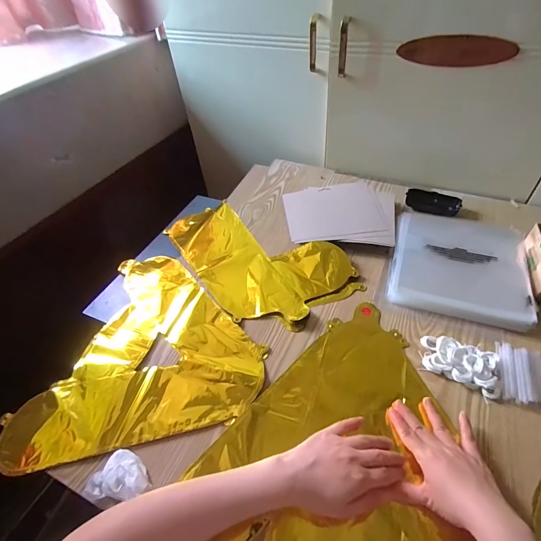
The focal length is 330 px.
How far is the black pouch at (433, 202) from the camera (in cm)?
70.6
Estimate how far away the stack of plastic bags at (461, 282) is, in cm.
58.7
